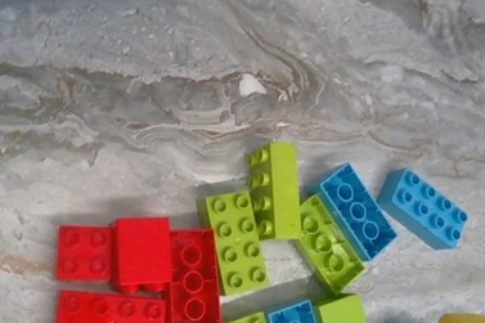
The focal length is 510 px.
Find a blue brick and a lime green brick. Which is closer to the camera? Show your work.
Blue brick: pixel (411, 200), depth ≈ 36.9 cm
Lime green brick: pixel (273, 164), depth ≈ 33.4 cm
Compare the depths: 33.4 < 36.9
Answer: lime green brick
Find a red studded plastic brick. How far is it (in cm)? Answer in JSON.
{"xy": [98, 322], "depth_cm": 29.0}
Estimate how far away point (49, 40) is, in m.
0.34
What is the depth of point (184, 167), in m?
0.35
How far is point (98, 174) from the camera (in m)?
0.33
